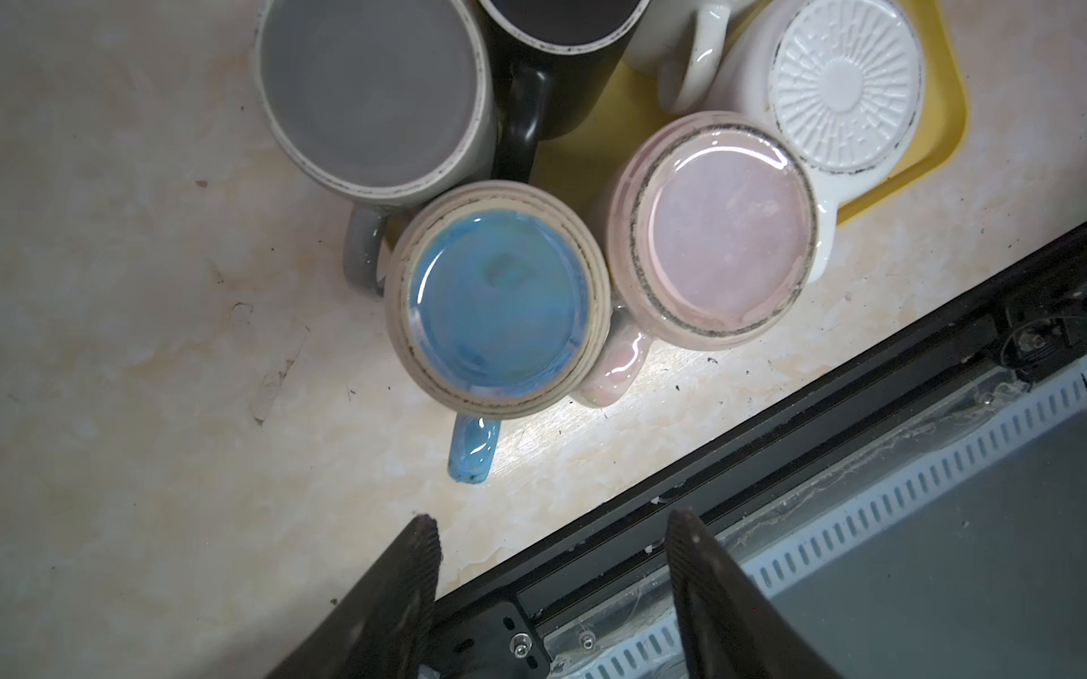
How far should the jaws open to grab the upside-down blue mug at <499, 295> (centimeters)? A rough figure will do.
8 cm
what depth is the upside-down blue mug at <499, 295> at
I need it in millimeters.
139 mm
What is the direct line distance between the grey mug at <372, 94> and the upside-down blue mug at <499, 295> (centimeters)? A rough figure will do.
8 cm
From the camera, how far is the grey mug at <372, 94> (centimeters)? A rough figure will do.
13 cm
